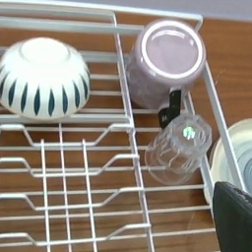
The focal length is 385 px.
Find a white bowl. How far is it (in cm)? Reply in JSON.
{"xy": [42, 77], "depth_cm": 40.6}
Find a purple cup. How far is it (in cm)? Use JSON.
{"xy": [165, 59], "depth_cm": 42.8}
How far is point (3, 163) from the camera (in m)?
0.463
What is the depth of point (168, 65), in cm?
42.6
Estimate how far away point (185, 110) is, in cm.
51.1
